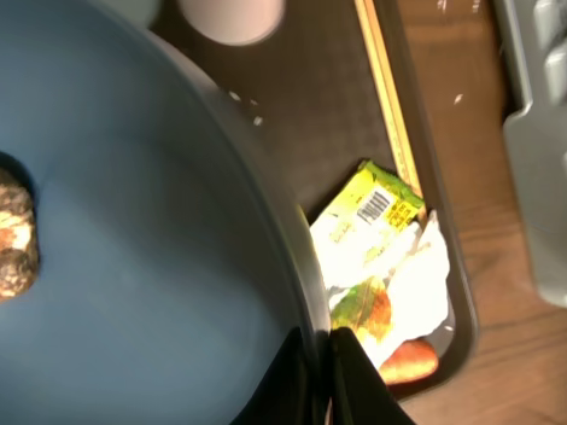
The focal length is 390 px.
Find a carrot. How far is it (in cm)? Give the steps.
Position in the image: (410, 365)
Edge pixels: (399, 348), (417, 380)
Span in the image = sqrt((417 - 399)^2 + (380 - 348)^2) = 37 px
Actual span ≈ 2.8 cm
Distance from the camera = focal length * actual span / span in the image = 390 * 2.8 / 37 = 29.5 cm
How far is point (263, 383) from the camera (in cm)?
6.7
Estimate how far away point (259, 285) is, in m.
0.116
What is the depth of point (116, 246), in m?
0.127
